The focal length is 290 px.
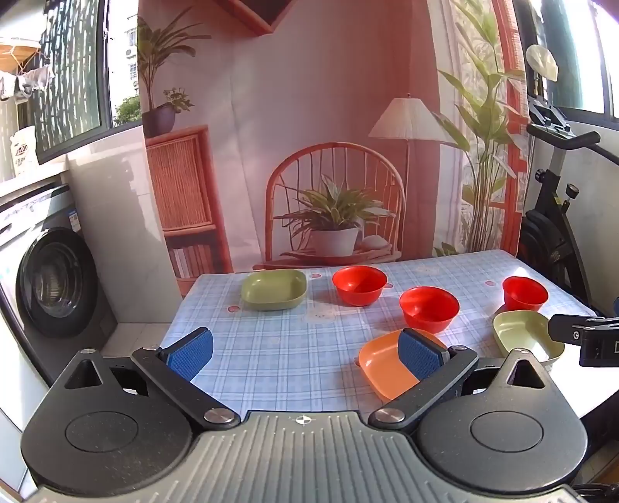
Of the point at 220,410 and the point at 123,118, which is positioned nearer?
the point at 220,410

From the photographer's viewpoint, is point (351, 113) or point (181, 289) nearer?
point (351, 113)

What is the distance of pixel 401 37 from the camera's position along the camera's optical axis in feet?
1.980

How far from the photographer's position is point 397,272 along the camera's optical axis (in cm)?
73.5

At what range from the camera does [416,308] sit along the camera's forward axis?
1.836 feet

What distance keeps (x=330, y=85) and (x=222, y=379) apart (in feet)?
2.434

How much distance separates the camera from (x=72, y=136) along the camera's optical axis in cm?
116.3

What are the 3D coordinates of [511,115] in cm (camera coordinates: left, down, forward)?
(-70.3, -49.1, 69.5)

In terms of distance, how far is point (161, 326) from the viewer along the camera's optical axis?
4.623 ft

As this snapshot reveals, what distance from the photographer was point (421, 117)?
713 millimetres

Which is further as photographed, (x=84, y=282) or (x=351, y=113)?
(x=84, y=282)

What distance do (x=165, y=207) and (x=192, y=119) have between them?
279 millimetres

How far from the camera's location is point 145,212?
1189mm

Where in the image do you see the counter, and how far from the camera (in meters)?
(293, 348), 0.517 meters

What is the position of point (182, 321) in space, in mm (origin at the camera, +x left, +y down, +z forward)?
(272, 137, 609)

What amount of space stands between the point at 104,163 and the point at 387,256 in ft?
4.270

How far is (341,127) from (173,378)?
0.781 metres

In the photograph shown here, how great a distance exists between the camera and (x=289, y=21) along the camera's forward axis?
0.585 m
